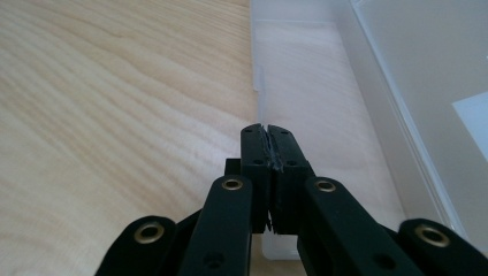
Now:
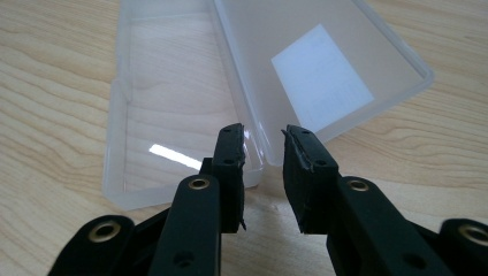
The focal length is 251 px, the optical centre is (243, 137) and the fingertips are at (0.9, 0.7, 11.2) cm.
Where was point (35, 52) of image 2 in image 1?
[139, 62]
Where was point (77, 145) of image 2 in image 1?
[193, 189]
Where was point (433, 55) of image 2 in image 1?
out of view
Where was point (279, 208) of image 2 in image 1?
out of view
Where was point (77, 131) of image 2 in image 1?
[192, 171]
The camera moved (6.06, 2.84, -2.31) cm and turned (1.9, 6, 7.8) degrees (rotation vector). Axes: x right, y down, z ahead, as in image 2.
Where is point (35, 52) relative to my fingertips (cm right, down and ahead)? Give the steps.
Match in image 1: (139, 62)
Lens distortion: small
Without the rotation = (139, 62) rotated by (-1.9, -6, -7.8) degrees = (99, 84)
Disparity in x = 99 - 35 = 64 px
Pixels from centre = 99 - 243 = -144 px
Depth = (focal length × move right - pixels from centre × move ahead) / disparity = (251 × 6.06 - (-144) × (-2.31)) / 64 = (1521.06 - 332.64) / 64 = 1188.42 / 64 = 18.6 cm
Right of the camera ≈ -15.6 cm
Down from the camera ≈ -6.4 cm
Offset = (right, down, depth) - fingertips = (-15.6, -6.4, 18.6) - (0.9, 0.7, 11.2) = (-16.5, -7.1, 7.4) cm
Between the fingers? no
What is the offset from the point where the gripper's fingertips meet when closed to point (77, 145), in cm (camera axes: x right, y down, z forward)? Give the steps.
Match in image 1: (193, 189)
Lens distortion: small
Without the rotation = (193, 189) rotated by (-1.9, -6, -7.8) degrees = (173, 208)
Disparity in x = 173 - 77 = 96 px
Pixels from centre = 173 - 243 = -70 px
Depth = (focal length × move right - pixels from centre × move ahead) / disparity = (251 × 6.06 - (-70) × (-2.31)) / 96 = (1521.06 - 161.7) / 96 = 1359.36 / 96 = 14.2 cm
Right of the camera = (x - centre x) × depth / focal length = (77 - 243) × 14.2 / 251 = -9.4 cm
Down from the camera = (y - centre y) × depth / focal length = (145 - 137) × 14.2 / 251 = 0.5 cm
Offset = (right, down, depth) - fingertips = (-9.4, 0.5, 14.2) - (0.9, 0.7, 11.2) = (-10.3, -0.2, 3.0) cm
Between the fingers? no
